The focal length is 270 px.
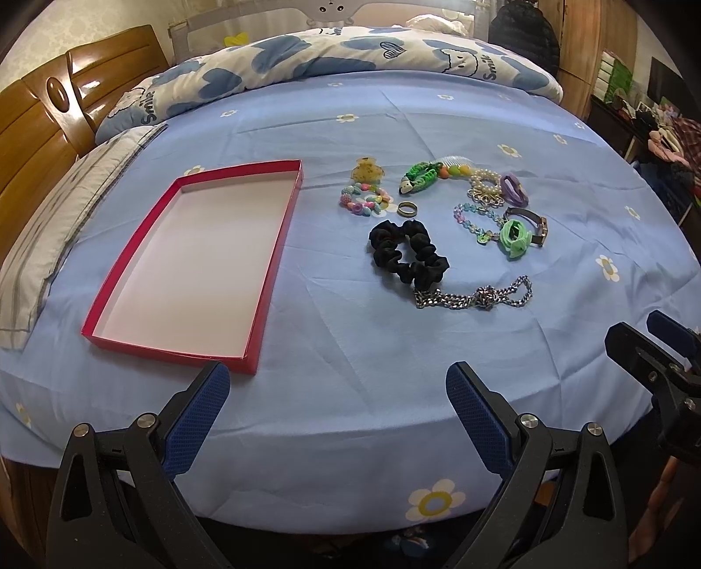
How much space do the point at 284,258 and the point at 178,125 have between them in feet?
2.332

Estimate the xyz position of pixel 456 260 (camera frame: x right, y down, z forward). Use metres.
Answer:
(0.117, -0.028, 0.249)

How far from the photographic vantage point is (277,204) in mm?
321

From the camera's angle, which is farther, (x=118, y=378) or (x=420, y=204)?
(x=420, y=204)

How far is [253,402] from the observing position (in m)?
0.179

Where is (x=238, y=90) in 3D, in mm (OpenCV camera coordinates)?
(-337, -665, 683)

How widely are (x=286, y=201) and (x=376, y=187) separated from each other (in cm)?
11.5

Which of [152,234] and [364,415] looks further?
[152,234]

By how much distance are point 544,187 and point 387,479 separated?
0.463m

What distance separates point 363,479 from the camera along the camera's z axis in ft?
0.476

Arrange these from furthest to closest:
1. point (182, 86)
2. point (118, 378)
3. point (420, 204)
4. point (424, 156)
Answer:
point (182, 86) > point (424, 156) > point (420, 204) > point (118, 378)

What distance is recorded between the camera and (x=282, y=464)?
0.500 feet

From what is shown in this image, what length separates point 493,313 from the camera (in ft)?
0.685

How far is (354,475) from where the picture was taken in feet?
0.482

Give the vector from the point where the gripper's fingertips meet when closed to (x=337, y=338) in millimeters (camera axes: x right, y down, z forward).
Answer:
(-1, 4, 76)

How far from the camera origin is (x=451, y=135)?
1.374 ft

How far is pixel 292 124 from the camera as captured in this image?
0.479 meters

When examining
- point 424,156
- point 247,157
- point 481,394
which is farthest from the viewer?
point 247,157

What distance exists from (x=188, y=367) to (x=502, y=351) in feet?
0.847

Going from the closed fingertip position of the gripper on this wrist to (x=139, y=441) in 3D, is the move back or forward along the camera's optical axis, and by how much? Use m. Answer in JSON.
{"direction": "back", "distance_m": 0.079}

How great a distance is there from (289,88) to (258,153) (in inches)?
17.87

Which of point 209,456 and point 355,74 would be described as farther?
point 355,74

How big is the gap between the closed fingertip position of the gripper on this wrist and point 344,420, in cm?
6.7

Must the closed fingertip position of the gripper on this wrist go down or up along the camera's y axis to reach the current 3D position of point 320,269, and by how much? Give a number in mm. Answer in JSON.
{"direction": "up", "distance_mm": 52}

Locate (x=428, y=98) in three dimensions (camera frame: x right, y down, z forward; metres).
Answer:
(0.237, -0.499, 0.552)

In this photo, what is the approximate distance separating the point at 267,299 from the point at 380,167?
231 mm

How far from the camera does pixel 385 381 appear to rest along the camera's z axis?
18.3 cm
